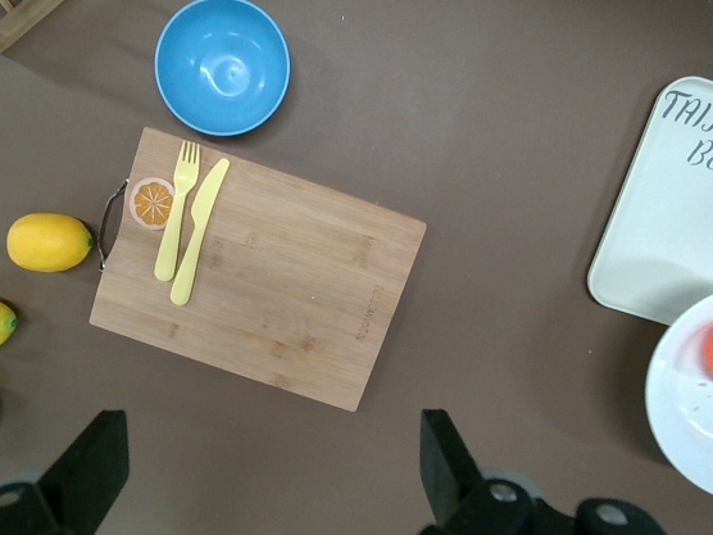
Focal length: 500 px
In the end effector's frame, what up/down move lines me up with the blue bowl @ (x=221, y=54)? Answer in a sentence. Shift 0.218 m up.
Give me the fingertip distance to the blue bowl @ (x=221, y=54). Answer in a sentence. The gap is 0.446 m.
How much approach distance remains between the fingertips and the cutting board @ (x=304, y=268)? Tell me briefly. Roughly 0.394 m.
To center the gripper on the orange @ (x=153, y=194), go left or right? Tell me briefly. Hmm, left.
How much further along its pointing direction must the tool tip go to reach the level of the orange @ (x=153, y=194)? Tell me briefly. 0.390 m along the approach axis.
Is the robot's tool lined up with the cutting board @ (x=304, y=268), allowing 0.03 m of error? Yes
